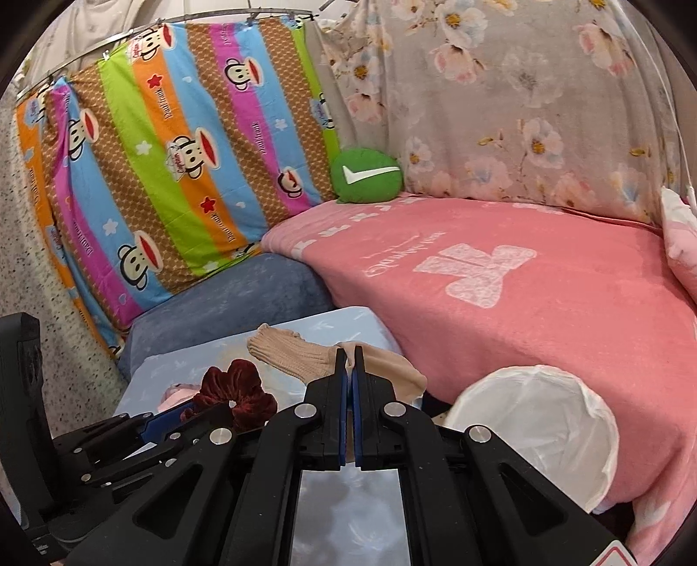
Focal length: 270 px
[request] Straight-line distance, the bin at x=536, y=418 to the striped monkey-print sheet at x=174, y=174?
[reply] 125.4 centimetres
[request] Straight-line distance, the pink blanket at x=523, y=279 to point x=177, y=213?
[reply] 111.3 centimetres
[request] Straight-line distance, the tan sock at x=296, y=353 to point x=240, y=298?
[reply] 75.3 centimetres
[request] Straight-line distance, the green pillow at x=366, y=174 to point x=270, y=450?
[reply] 130.8 centimetres
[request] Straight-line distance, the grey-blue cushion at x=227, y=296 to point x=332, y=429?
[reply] 88.2 centimetres
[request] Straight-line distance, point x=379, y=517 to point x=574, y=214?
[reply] 101.4 centimetres
